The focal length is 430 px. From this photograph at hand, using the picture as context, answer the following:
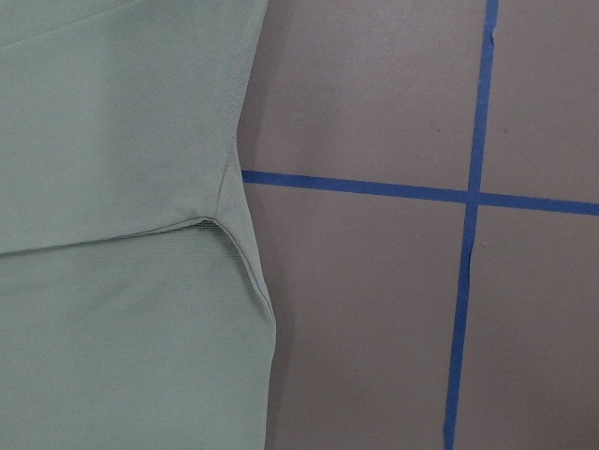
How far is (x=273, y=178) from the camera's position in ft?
1.14

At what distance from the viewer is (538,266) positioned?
35.6cm

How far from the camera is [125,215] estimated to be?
0.34 m

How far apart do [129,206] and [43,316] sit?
0.11 metres

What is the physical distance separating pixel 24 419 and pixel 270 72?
0.34m

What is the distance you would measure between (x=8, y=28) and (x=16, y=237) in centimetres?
16.7

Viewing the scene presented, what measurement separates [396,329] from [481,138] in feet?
0.56

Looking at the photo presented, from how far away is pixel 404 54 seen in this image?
1.155ft

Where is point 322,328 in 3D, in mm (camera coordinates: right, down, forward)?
(18, 85, 352)

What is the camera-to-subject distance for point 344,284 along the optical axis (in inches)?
13.85

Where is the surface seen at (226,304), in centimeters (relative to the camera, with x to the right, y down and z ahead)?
(-5.9, 6.4, 34.4)

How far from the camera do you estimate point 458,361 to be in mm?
355

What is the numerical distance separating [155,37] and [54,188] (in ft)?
0.47

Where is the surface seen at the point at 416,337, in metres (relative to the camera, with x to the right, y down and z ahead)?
(0.094, 0.093, 0.354)

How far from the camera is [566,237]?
0.36 metres

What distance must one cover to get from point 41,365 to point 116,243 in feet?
0.38

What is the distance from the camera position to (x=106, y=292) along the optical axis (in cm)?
34.4

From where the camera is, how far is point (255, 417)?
0.35 meters
